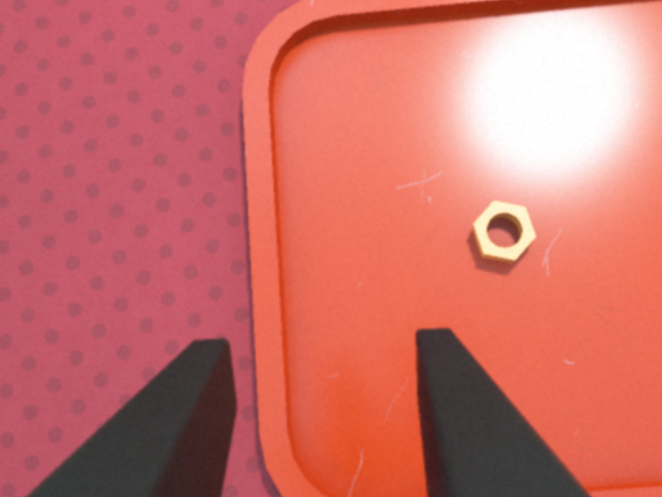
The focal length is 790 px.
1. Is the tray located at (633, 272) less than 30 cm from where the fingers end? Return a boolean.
True
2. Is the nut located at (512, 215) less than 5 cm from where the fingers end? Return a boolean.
False
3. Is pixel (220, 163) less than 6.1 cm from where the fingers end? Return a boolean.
False
